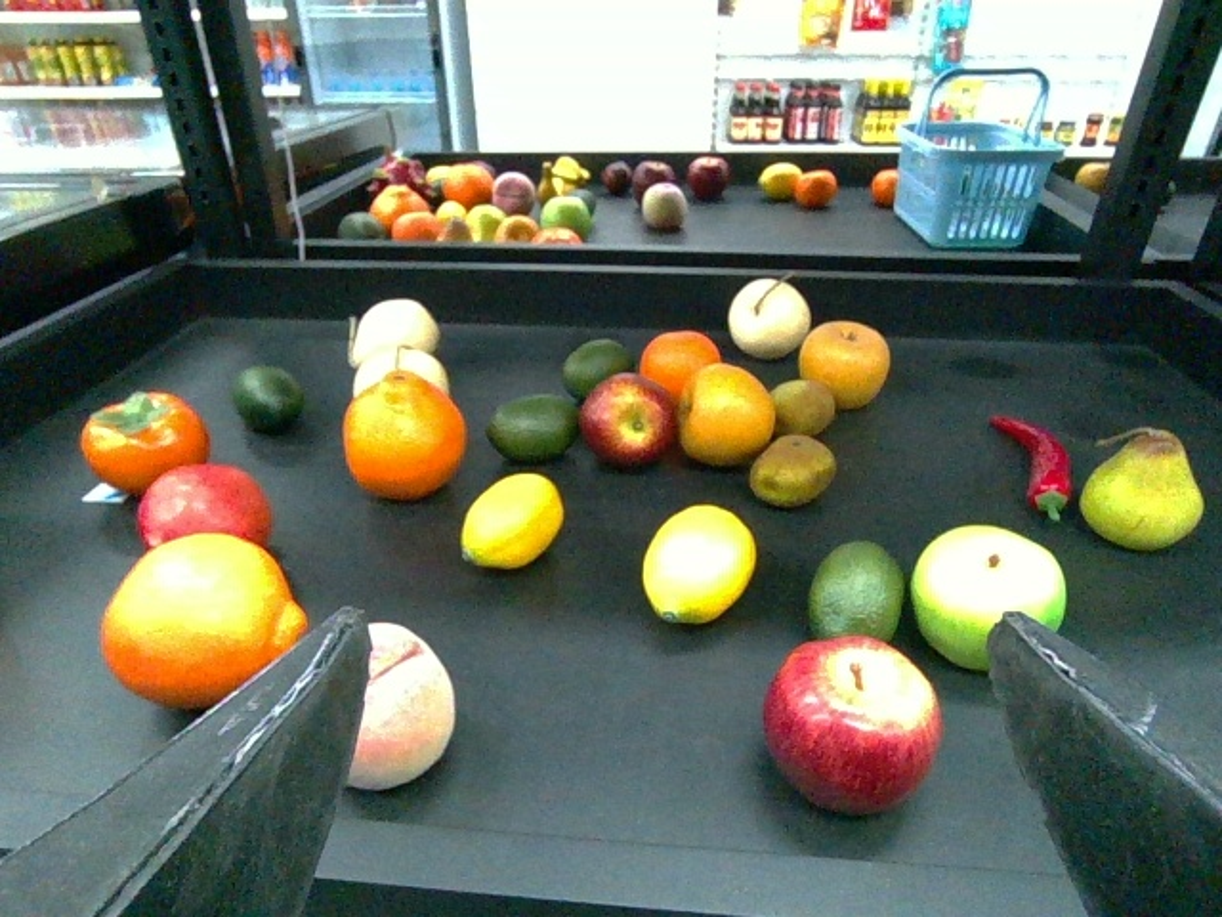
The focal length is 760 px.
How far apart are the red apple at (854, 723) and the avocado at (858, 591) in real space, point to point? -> 128 mm
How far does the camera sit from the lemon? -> 486 mm
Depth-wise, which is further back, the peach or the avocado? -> The avocado
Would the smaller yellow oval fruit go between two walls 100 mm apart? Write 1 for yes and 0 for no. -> 1
